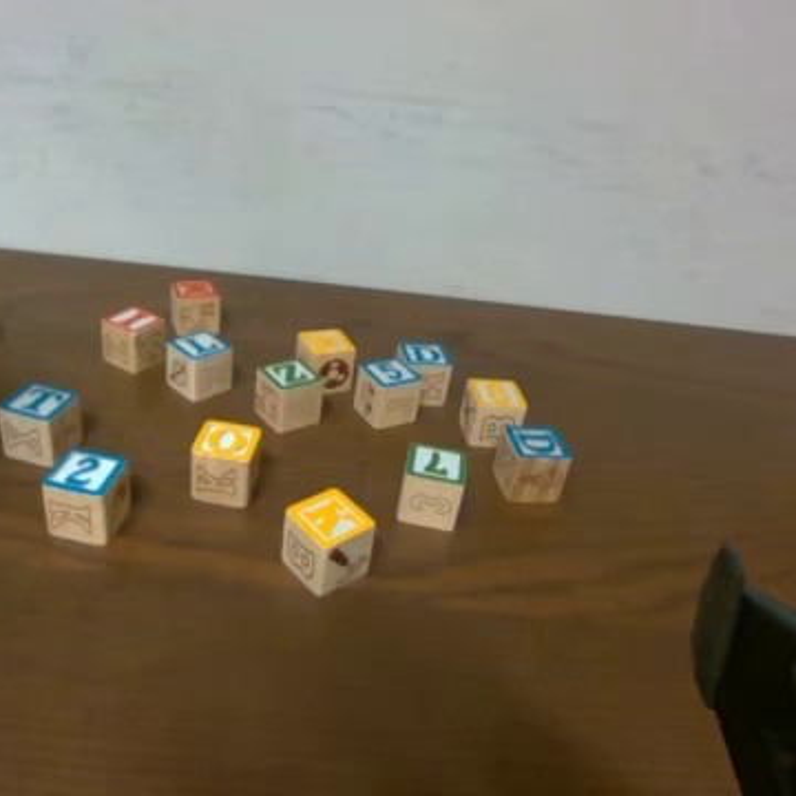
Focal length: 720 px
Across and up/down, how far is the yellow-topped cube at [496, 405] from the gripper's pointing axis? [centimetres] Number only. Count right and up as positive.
[9.6, -10.9]
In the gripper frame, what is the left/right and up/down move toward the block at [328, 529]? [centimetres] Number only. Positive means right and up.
[-0.1, -11.1]
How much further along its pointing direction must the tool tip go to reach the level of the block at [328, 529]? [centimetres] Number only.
18.8
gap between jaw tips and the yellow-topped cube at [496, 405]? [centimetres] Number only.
34.1
